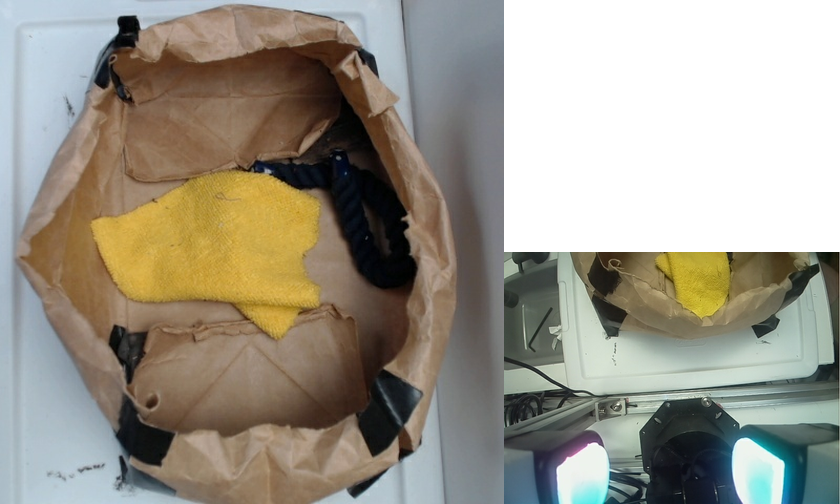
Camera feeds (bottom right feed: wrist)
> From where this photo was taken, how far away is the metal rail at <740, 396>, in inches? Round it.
Approx. 11 inches.
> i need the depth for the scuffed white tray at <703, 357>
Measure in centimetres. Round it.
Approx. 28 centimetres.
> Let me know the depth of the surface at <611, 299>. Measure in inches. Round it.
Approx. 6 inches.
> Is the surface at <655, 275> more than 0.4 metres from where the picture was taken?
No.
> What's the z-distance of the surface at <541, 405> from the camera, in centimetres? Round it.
Approx. 29 centimetres.
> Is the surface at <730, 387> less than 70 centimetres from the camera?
Yes.
